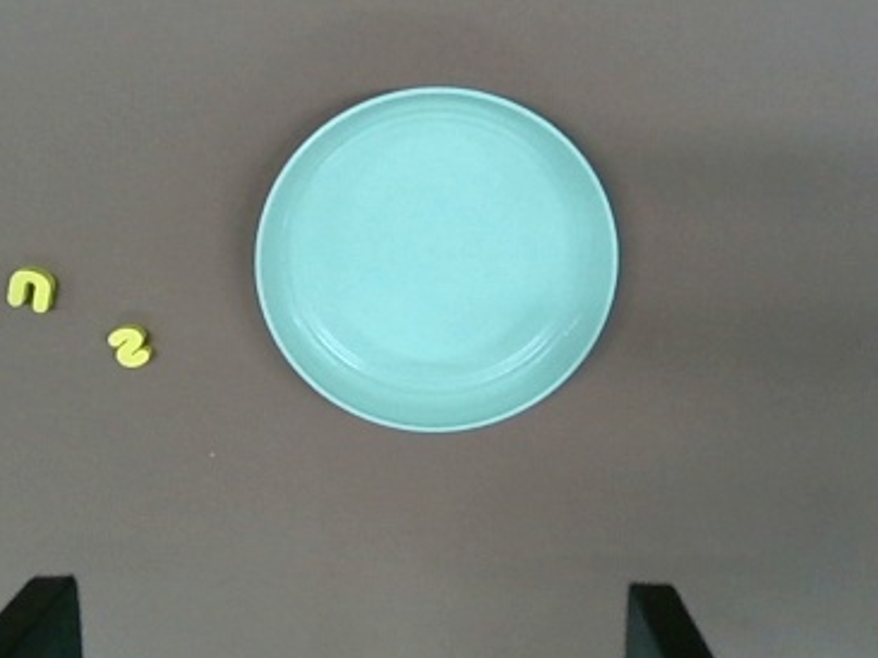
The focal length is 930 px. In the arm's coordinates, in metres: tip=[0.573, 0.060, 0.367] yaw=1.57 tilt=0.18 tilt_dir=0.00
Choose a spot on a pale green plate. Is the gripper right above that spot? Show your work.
Pale green plate: pixel (440, 255)
Going straight down, the gripper lands at: (396, 179)
Gap right in the picture ≈ 0.024 m
Gap up in the picture ≈ -0.045 m
Picture right, in the arm's axes = (cos(yaw), sin(yaw)) = (cos(1.57), sin(1.57)) = (0.001, 1.000)
Picture up, in the arm's axes = (-sin(yaw), cos(yaw)) = (-1.000, 0.001)
Move = gap right · picture right + gap up · picture up = 0.024 · (0.001, 1.000) + (-0.045) · (-1.000, 0.001) = (0.045, 0.024) m
Goal = tip + move = (0.573, 0.060) + (0.045, 0.024) = (0.618, 0.084) m
Length of the move = √(0.045² + 0.024²) = 0.051 m
Lined up (within 0.02 m)? 0.051 ≥ 0.02, so no
